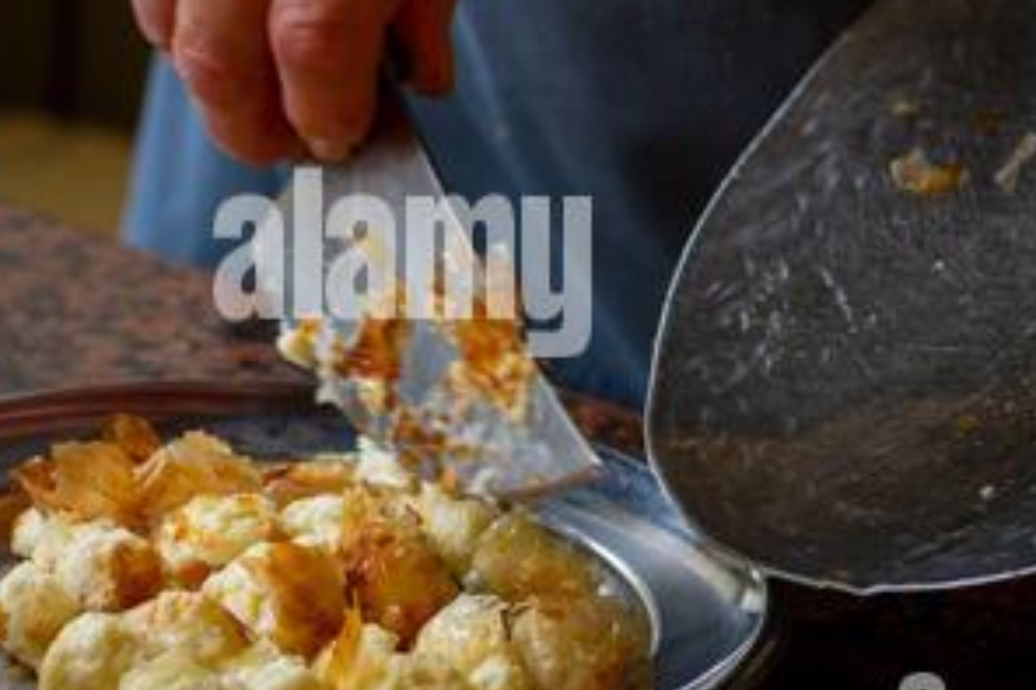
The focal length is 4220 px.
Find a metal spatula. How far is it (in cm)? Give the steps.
Location: (435, 352)
Endpoints: (383, 78), (509, 499)
Size in the image = √((509 − 383)² + (499 − 78)²) = 439 px
True size ≈ 11.0 cm
Depth = focal length × true size ÷ size in the image = 4220 × 11.0 ÷ 439 = 105.7 cm
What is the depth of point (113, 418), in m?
1.11
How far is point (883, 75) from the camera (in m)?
1.12
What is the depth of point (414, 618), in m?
1.01
